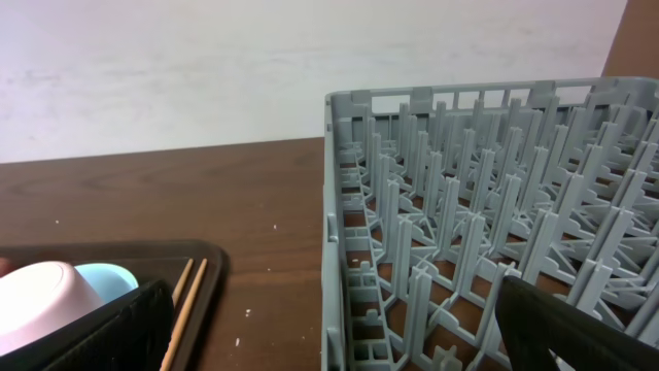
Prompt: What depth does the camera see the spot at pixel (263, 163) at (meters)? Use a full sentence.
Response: The estimated depth of the spot at pixel (263, 163) from the camera is 0.549 m.

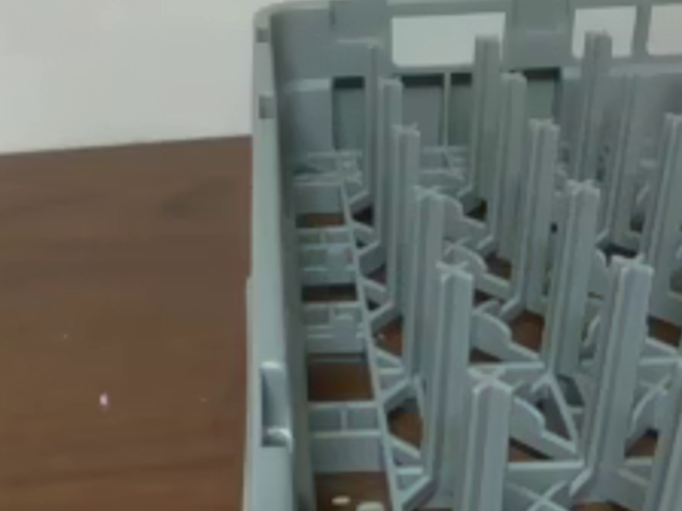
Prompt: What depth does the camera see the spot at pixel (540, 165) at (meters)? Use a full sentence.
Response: The estimated depth of the spot at pixel (540, 165) from the camera is 0.440 m.

